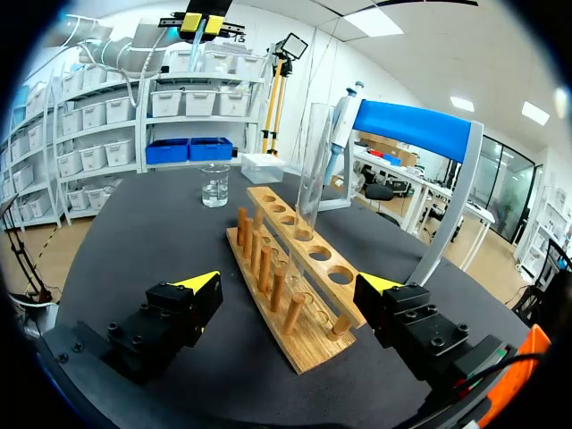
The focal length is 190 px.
Query: How much extra distance from the camera does point (433, 228) have compared with the pipette near (344, 117)? Report lengths in inches. Tell me briefly.
Result: Compared with the pipette near (344, 117), point (433, 228) is farther from the lens by 82.0 inches.
Query: Estimate how far point (382, 277) lies from the pipette near (344, 117) in the physical scene. Report lengths in inches. Tell me briefly.
Result: Straight-line distance, the pipette near (344, 117) to point (382, 277): 11.1 inches.
Query: Can you tell how far point (407, 204) is from the camera? Report lengths in inches. Tell me briefly.
Result: The camera is separated from point (407, 204) by 121.3 inches.
Query: If you measured from the camera, would point (335, 57) or point (162, 233) be closer? Tell me briefly.
Result: Out of point (335, 57) and point (162, 233), closest to the camera is point (162, 233).
Query: In this image, is point (308, 53) over 40 inches away from the camera? Answer yes or no.
Result: Yes.
